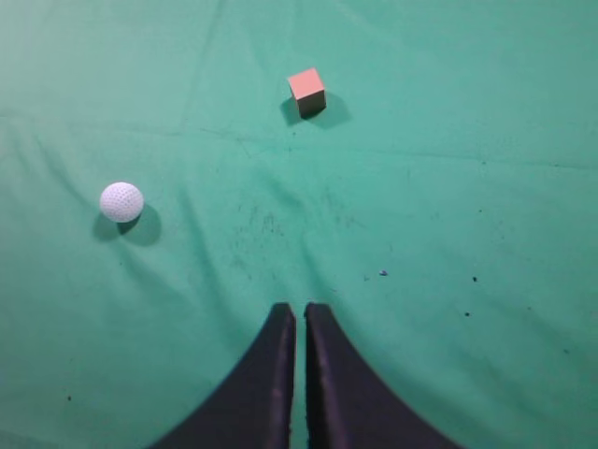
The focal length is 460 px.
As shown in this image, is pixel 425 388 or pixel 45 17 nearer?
pixel 425 388

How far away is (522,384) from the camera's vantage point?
35.2 centimetres

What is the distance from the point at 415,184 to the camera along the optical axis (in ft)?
1.416

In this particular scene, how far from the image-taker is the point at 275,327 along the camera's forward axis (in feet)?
0.328

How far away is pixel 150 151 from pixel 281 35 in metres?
0.200

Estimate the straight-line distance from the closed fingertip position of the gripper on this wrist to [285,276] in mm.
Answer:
295

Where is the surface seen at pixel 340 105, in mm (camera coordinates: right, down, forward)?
(41, -107, 480)

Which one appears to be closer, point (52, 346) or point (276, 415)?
point (276, 415)

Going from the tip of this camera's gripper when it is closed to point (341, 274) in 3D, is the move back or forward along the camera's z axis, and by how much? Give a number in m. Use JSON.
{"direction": "forward", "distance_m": 0.285}

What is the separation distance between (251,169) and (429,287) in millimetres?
206

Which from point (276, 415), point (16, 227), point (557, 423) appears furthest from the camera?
point (16, 227)

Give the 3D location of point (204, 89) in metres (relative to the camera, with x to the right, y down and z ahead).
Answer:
(-0.110, -0.134, 0.523)

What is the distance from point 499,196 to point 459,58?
16.0 cm

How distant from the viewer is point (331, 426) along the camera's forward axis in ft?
0.220

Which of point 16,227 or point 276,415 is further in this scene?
point 16,227

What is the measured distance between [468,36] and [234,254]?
33.6 centimetres

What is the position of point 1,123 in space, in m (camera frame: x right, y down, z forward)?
(-0.358, -0.100, 0.553)

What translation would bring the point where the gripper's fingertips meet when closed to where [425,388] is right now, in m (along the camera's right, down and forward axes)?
(0.098, 0.115, 0.238)

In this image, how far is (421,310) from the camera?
0.384 metres

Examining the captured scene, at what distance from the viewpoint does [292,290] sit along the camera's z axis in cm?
40.7

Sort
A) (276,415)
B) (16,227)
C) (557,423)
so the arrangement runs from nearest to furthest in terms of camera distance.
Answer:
1. (276,415)
2. (557,423)
3. (16,227)

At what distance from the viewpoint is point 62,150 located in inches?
20.50

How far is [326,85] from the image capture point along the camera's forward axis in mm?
494

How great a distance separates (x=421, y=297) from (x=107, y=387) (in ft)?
0.916

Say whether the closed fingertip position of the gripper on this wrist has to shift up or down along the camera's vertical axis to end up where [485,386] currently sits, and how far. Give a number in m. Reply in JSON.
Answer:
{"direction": "down", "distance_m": 0.112}

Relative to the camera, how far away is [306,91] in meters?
0.469

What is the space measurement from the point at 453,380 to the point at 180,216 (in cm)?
28.8
